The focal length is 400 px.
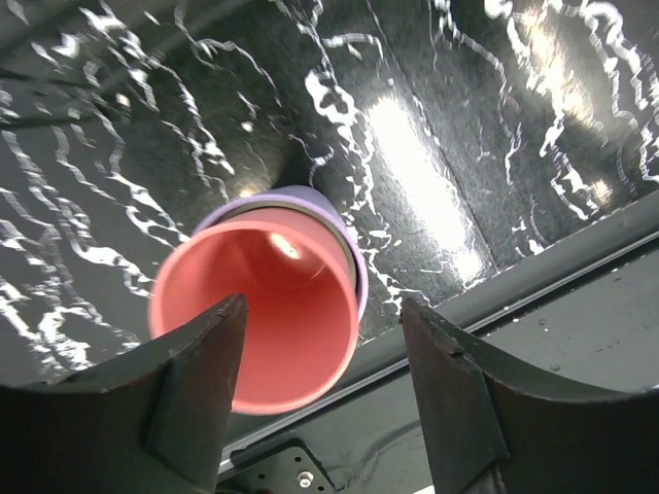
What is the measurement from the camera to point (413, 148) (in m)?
0.291

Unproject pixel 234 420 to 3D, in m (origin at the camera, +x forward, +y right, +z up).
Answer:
(0.367, -0.089, -0.156)

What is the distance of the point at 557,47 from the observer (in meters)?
0.270

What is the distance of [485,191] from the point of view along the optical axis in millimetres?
300

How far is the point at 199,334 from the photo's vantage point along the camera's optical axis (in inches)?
3.86

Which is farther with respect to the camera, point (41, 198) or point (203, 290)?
point (41, 198)

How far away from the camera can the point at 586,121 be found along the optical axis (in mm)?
284

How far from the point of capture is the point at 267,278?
0.250 metres

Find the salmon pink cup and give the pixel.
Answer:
(258,320)

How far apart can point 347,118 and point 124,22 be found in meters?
0.164

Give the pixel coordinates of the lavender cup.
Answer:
(289, 195)

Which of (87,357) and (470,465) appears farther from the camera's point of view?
(87,357)

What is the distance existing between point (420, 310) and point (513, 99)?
22.1 centimetres

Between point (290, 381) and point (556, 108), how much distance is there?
0.261 meters

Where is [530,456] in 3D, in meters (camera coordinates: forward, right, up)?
(0.061, 0.031, -0.031)

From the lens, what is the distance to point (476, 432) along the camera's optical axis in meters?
0.079

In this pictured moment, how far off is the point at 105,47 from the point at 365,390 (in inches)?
13.06

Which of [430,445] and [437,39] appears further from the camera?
[437,39]

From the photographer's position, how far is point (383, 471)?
0.374m
